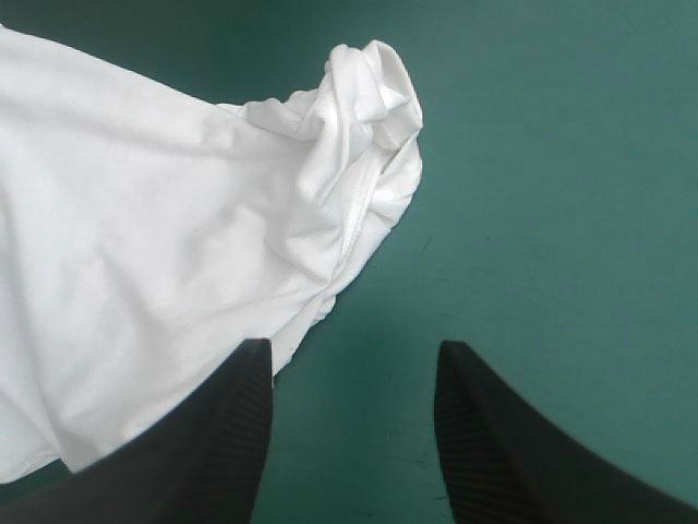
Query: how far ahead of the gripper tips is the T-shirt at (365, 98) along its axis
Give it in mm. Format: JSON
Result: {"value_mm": 225}
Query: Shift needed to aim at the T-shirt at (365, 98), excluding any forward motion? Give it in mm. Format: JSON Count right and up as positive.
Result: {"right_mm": 9, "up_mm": 37}
